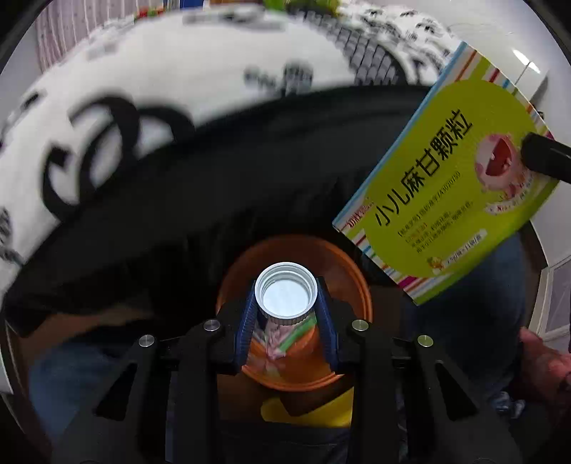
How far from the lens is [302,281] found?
108mm

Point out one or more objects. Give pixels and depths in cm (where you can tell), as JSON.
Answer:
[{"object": "green medicine box", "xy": [439, 186]}, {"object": "silver screw cap", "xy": [286, 290], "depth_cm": 10.8}, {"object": "orange bin", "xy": [358, 286], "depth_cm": 33.7}]

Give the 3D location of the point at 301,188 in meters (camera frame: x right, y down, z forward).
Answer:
(0.018, -0.054, 0.273)

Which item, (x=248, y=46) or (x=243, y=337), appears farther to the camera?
(x=248, y=46)

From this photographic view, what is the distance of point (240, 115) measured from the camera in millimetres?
120

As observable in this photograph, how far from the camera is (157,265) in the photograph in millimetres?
261

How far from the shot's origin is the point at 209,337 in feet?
0.226

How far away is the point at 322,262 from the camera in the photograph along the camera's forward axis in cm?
38.1

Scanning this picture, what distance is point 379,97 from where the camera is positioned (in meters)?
0.175

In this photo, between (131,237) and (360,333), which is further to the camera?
(131,237)

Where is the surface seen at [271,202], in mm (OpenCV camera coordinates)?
(-20, -38, 286)

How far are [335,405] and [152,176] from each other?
1.361 ft

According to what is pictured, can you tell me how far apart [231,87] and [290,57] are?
0.059 metres

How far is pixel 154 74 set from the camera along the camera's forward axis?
93mm

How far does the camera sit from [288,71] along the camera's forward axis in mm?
130

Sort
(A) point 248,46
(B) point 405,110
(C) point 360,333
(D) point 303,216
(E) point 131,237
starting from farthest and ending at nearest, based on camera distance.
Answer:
1. (D) point 303,216
2. (B) point 405,110
3. (E) point 131,237
4. (A) point 248,46
5. (C) point 360,333

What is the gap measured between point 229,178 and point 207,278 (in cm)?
19.2

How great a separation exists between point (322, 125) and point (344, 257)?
0.724 feet
